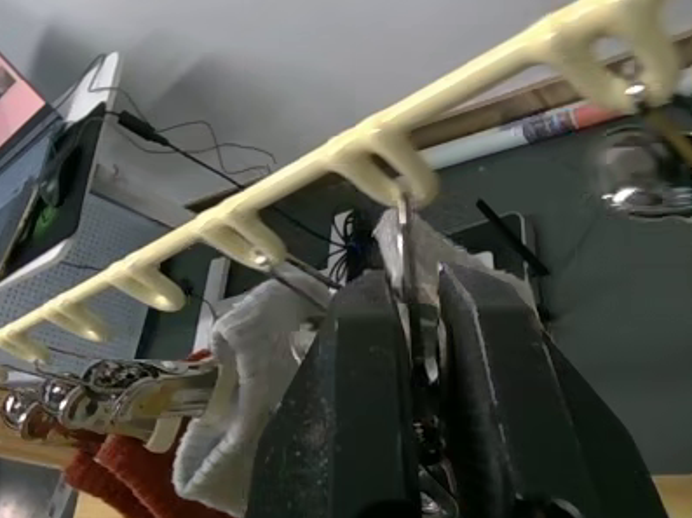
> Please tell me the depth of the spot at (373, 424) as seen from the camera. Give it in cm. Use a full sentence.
From the viewpoint of this photo, the spot at (373, 424) is 6.6 centimetres away.
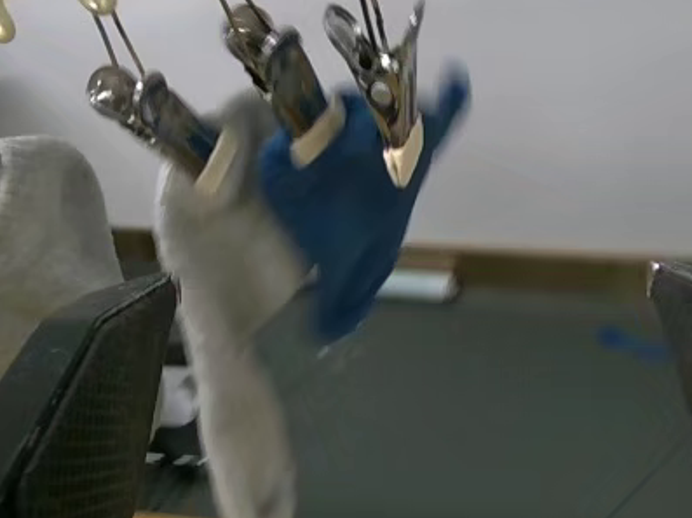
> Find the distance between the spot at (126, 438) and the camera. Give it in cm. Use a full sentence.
The image puts the spot at (126, 438) at a depth of 8.3 centimetres.
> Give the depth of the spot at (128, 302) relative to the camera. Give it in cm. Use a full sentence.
The distance between the lens and the spot at (128, 302) is 8.7 centimetres.
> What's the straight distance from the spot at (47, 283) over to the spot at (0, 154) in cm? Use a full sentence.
The distance from the spot at (47, 283) to the spot at (0, 154) is 5.0 centimetres.
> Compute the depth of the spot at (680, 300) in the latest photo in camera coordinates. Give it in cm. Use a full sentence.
The spot at (680, 300) in the latest photo lies at roughly 9.6 centimetres from the camera.
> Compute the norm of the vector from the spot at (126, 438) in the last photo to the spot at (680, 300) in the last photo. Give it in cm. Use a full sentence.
The spot at (126, 438) in the last photo and the spot at (680, 300) in the last photo are 7.7 centimetres apart.
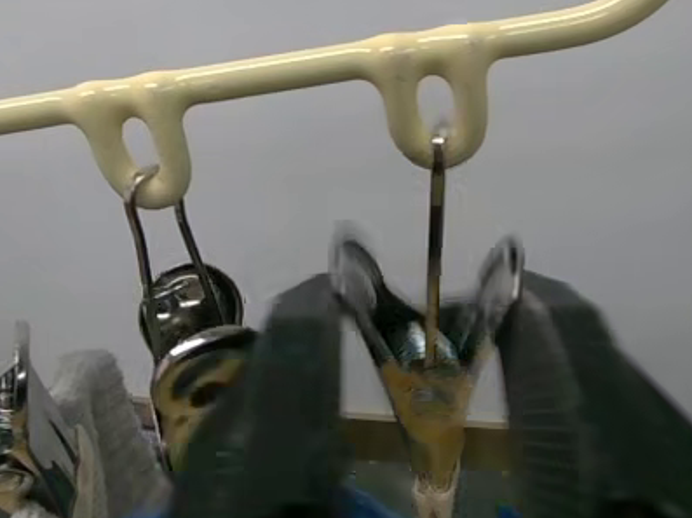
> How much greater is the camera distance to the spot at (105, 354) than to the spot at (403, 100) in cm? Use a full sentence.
The spot at (105, 354) sits deeper in the scene than the spot at (403, 100), by 8.0 centimetres.
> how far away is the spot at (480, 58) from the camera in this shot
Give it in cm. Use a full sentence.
From the lens, the spot at (480, 58) is about 10.9 centimetres away.
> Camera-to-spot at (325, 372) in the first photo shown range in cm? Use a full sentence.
The distance between the camera and the spot at (325, 372) in the first photo shown comes out to 7.2 centimetres.
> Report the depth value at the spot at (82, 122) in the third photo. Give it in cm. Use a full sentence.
From the lens, the spot at (82, 122) in the third photo is about 13.0 centimetres away.
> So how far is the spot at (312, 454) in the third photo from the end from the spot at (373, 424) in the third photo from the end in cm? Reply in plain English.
Straight-line distance, the spot at (312, 454) in the third photo from the end to the spot at (373, 424) in the third photo from the end: 0.6 centimetres.
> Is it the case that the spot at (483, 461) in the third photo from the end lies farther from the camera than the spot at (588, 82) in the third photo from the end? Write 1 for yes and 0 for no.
0
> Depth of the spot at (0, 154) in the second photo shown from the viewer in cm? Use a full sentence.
The camera sees the spot at (0, 154) in the second photo shown at a depth of 24.2 centimetres.
